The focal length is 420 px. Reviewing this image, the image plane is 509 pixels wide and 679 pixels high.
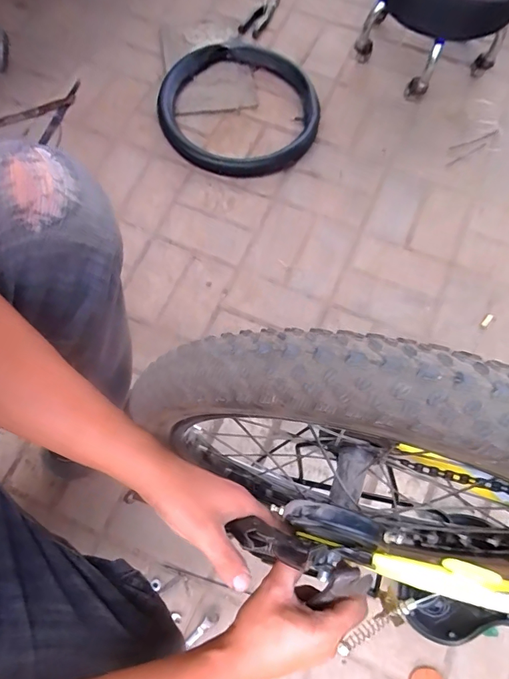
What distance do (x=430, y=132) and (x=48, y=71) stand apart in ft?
3.03

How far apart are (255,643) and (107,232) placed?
36.4 centimetres

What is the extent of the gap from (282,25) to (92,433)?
1328 millimetres

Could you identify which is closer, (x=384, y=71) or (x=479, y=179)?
(x=479, y=179)

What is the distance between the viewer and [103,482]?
691 mm

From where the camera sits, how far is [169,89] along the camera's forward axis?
3.776 ft

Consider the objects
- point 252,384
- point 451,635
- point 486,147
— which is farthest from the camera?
point 486,147

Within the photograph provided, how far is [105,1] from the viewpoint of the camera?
1358mm

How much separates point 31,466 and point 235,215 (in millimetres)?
668

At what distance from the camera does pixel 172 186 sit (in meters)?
1.04

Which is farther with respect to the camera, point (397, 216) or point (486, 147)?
point (486, 147)

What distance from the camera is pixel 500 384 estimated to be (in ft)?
0.63

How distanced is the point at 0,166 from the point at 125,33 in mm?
1154

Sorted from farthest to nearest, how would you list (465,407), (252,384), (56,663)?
1. (56,663)
2. (252,384)
3. (465,407)

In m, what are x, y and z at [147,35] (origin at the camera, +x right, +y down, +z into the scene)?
(-0.293, -0.722, 1.280)

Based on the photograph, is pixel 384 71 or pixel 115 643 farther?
pixel 384 71

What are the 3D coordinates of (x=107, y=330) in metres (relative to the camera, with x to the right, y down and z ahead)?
(-0.175, -0.001, 0.492)

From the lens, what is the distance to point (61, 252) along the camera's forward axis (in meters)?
0.34

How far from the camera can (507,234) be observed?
3.435 ft

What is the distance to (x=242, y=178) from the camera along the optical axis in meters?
1.05

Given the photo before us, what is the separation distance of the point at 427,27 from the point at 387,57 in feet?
0.83

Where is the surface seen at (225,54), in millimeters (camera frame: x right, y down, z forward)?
(-91, -641, 1229)

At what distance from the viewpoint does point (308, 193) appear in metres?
1.06
